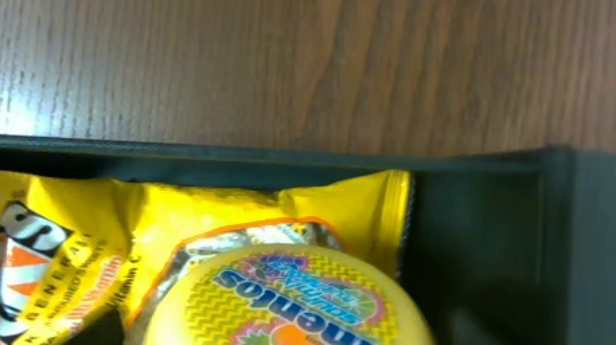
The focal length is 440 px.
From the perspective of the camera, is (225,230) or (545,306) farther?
(225,230)

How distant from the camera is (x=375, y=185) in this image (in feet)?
0.49

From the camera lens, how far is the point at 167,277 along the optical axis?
140mm

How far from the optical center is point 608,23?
7.96 inches

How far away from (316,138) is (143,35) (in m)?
0.08

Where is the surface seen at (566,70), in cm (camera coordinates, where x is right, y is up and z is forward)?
(11.4, 4.5, 19.9)

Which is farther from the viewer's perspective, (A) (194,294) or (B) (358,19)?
(B) (358,19)

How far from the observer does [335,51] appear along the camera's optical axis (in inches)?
7.17

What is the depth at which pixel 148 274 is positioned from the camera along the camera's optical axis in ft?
0.46

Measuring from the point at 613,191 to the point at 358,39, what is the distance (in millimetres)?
120

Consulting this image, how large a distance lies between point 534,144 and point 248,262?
0.509 ft

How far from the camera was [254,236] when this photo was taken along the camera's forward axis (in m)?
0.14

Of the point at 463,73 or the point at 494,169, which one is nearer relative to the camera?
the point at 494,169

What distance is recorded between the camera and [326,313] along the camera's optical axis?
82 mm

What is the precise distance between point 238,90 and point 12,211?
9.1 centimetres

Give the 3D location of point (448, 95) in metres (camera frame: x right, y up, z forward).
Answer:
(0.059, 0.033, 0.190)

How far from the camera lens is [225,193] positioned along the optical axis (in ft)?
0.48

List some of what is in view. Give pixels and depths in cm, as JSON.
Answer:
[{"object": "yellow bag", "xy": [4, 277], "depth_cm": 12.8}]
